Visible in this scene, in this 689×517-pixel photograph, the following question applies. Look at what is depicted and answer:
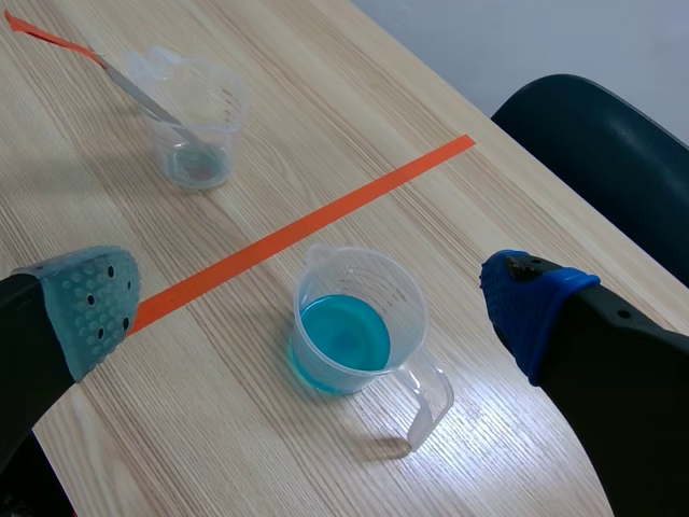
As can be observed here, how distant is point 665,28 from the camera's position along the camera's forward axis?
3.456 ft

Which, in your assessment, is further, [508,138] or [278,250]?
[508,138]

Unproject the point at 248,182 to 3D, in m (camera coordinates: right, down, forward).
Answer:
(-0.103, -0.073, 0.423)

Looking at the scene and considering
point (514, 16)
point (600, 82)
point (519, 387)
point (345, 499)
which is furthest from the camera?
point (600, 82)

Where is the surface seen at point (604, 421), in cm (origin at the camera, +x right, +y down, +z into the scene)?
(4.5, 3.0, 7.4)

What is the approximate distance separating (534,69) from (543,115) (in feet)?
2.204

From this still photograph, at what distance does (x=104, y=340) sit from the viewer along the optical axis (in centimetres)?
9.7

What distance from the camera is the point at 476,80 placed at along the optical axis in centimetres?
114.0

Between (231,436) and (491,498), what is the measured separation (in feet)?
0.660

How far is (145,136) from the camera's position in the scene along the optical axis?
42.3 centimetres

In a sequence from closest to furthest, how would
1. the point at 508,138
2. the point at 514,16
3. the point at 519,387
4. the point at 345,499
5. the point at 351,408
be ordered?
1. the point at 345,499
2. the point at 351,408
3. the point at 519,387
4. the point at 508,138
5. the point at 514,16

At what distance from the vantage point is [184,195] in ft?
1.297

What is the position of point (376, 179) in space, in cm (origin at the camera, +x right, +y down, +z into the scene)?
(2.8, -8.5, 46.9)

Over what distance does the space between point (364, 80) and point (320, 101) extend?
0.086 meters

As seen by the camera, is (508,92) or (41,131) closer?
(41,131)

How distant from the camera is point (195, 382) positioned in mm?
310

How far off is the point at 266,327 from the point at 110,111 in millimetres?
285

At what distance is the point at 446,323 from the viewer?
0.392 metres

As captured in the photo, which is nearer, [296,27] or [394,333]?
[394,333]

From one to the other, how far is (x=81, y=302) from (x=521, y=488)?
1.156ft

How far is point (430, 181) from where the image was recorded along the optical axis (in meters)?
0.491

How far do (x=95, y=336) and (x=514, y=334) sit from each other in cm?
9.6

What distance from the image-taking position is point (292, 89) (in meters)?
0.516
